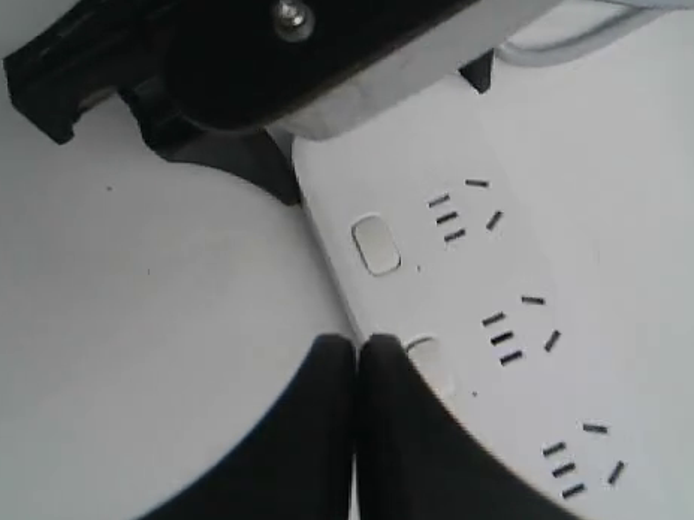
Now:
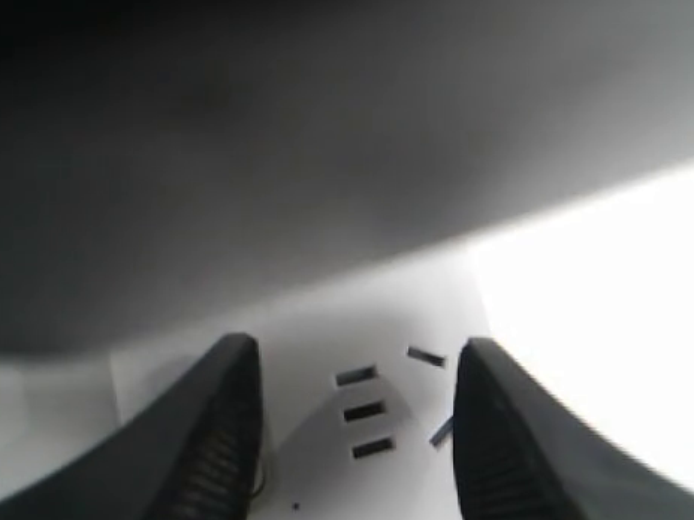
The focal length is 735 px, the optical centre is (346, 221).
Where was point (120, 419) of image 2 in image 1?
[317, 262]
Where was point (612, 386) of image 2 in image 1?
[596, 199]
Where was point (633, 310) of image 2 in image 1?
[604, 152]
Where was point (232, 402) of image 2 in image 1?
on the gripper
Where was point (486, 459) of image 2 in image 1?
on the gripper
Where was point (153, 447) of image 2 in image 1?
on the gripper
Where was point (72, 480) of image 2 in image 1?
on the gripper
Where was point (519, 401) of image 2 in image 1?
on the gripper
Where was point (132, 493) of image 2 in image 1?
on the gripper
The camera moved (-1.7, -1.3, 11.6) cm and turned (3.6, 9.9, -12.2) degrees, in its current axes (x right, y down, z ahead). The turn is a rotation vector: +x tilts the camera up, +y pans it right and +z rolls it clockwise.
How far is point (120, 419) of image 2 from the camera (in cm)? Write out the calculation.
Match in image 1: (317, 262)
Lens distortion: small
Without the rotation = (317, 262) rotated by (-3.6, -9.9, 12.2) degrees = (175, 289)
Disparity in y = 289 - 419 = -130 px
Pixels from centre = 289 - 221 = 68 px
Depth = (focal length * move down - pixels from centre * move ahead) / disparity = (735 * (-1.3) - 68 * 11.6) / (-130) = (-955.5 - 788.8) / (-130) = -1744.3 / (-130) = 13.4 cm
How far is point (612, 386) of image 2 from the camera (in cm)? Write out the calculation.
Match in image 1: (596, 199)
Lens distortion: small
Without the rotation = (596, 199) rotated by (-3.6, -9.9, 12.2) degrees = (456, 283)
Disparity in x = 456 - 612 = -156 px
Pixels from centre = 456 - 346 = 110 px
Depth = (focal length * move right - pixels from centre * move ahead) / disparity = (735 * (-1.7) - 110 * 11.6) / (-156) = (-1249.5 - 1276) / (-156) = -2525.5 / (-156) = 16.2 cm
